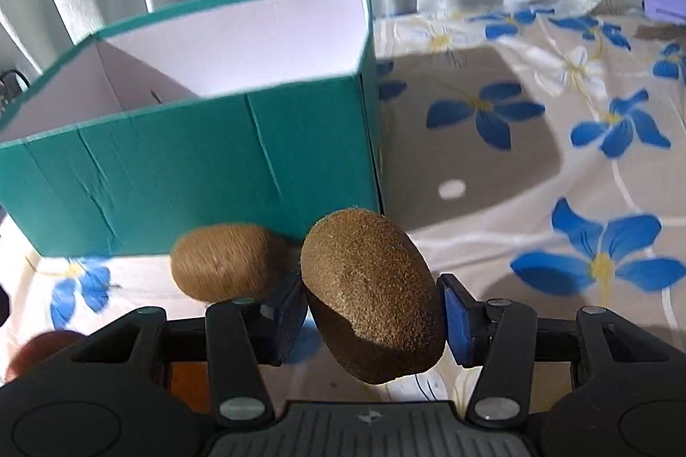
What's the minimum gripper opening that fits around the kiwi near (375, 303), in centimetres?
3.6
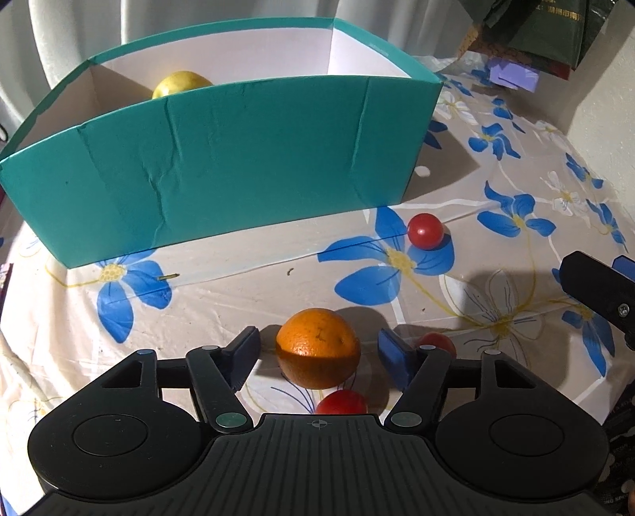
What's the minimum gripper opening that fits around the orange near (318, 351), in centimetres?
3.6
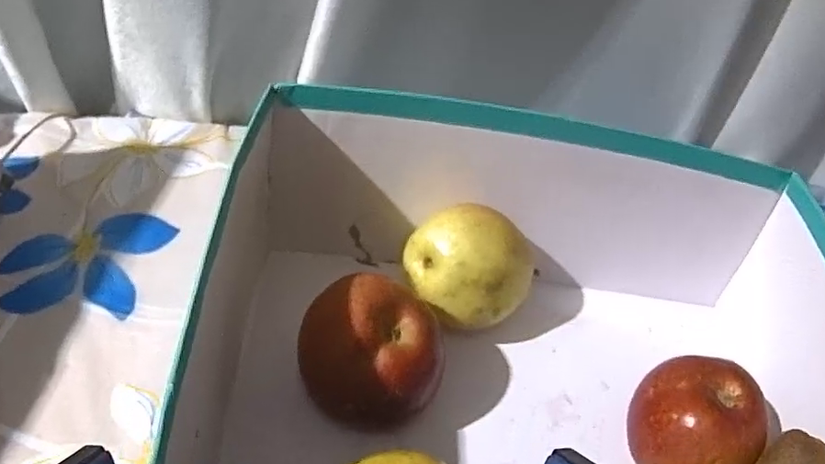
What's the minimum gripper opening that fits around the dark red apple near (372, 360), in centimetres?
6.6
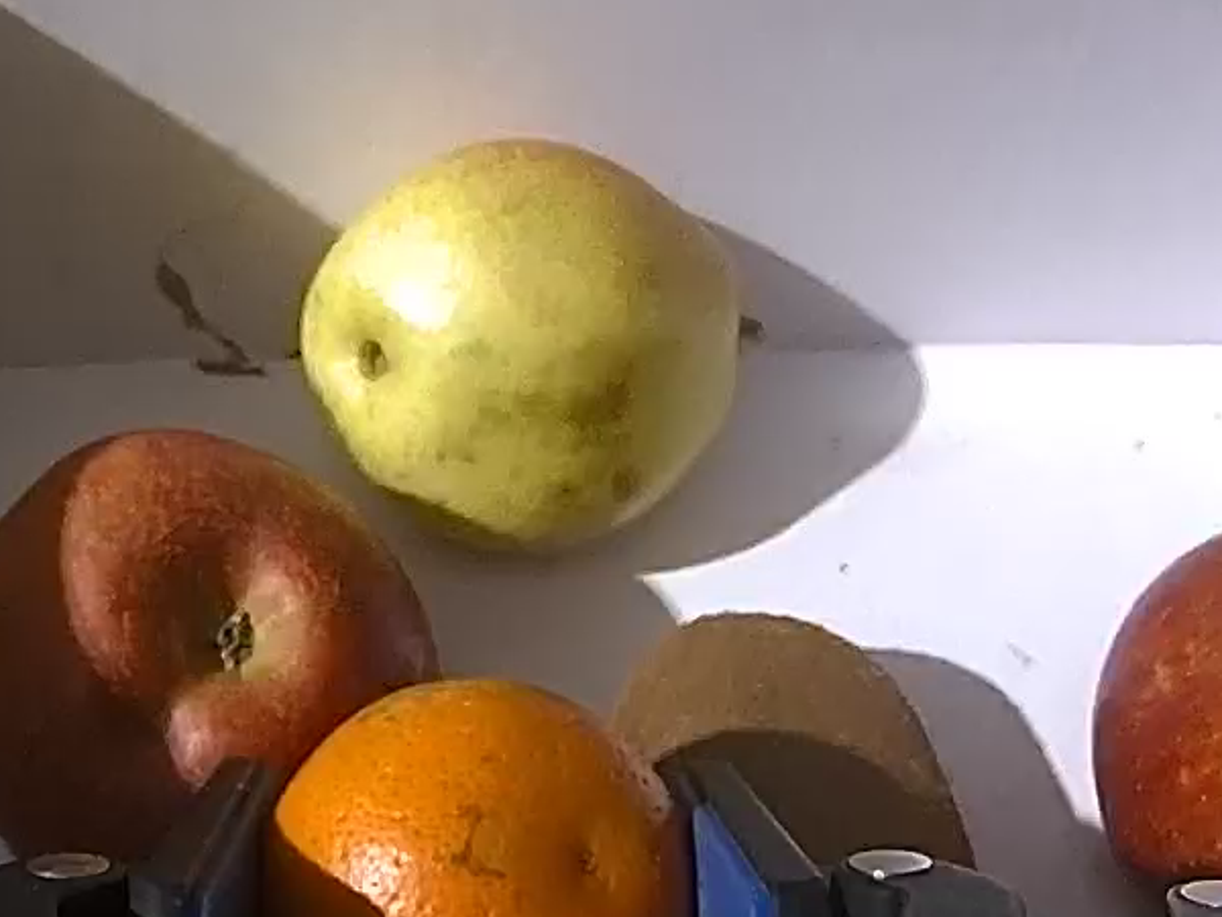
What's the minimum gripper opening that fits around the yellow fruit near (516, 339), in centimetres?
6.2
